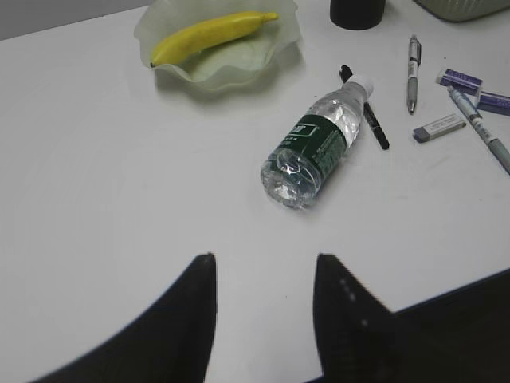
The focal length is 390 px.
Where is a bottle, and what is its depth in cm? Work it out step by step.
Position in the image: (315, 148)
Edge pixels: (296, 123), (345, 156)
Size in the image = √((345 - 296)² + (156 - 123)²) = 59 px
True size ≈ 5.9 cm
Depth = focal length × true size / size in the image = 390 × 5.9 / 59 = 39.0 cm
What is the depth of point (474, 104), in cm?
46.2
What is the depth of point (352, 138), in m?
0.394
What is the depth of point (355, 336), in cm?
7.6
